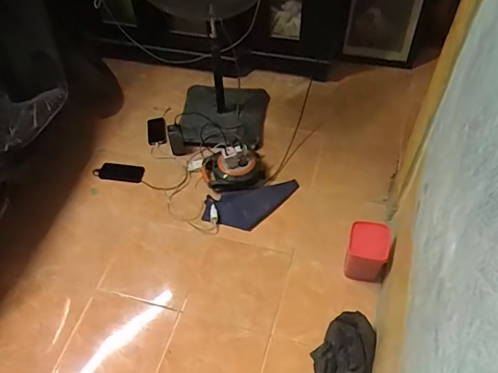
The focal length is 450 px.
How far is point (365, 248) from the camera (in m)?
1.37
